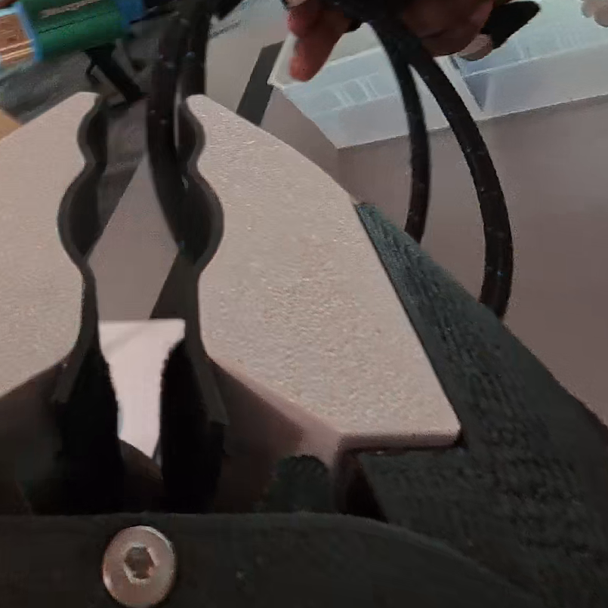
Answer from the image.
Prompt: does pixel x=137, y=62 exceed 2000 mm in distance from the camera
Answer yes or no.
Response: yes

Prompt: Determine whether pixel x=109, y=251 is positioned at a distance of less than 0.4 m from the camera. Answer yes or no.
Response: no

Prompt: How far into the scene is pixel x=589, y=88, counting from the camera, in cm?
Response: approx. 47.0 cm

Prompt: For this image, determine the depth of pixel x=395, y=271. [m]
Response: approx. 0.090 m

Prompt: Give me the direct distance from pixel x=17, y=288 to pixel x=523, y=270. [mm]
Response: approx. 392 mm

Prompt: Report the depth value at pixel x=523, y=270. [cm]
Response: approx. 43.0 cm

